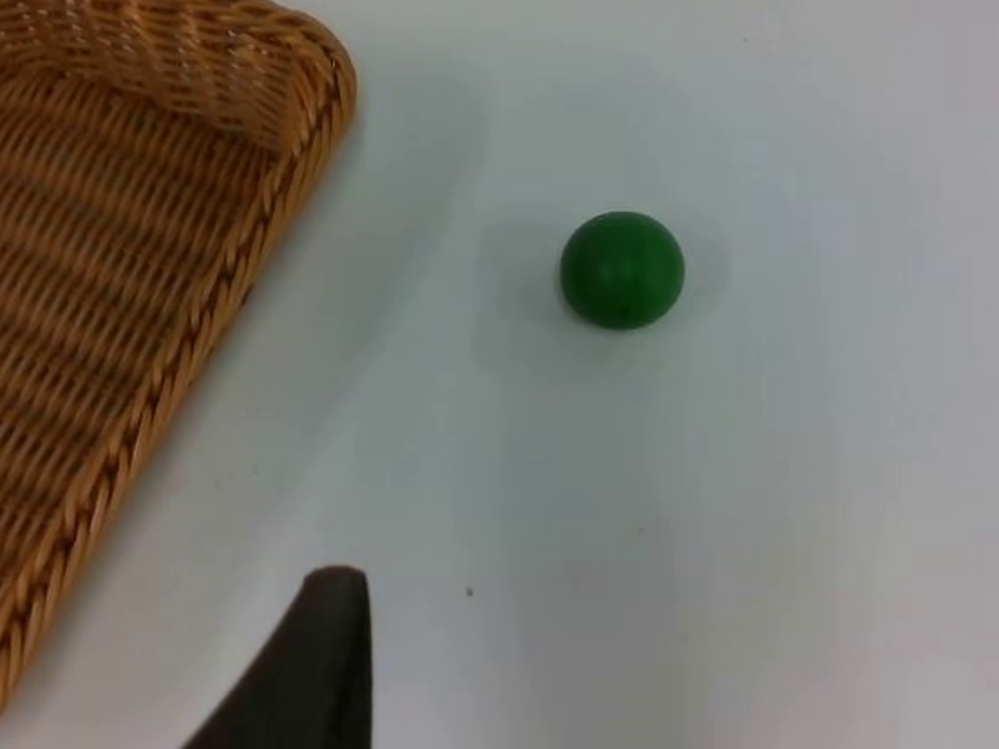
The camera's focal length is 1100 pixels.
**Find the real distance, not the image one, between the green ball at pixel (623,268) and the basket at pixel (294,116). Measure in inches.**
5.1 in

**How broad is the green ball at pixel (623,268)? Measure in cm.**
4.4 cm

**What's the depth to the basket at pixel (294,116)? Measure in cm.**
39.5 cm

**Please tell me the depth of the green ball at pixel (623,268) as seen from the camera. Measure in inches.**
15.1 in

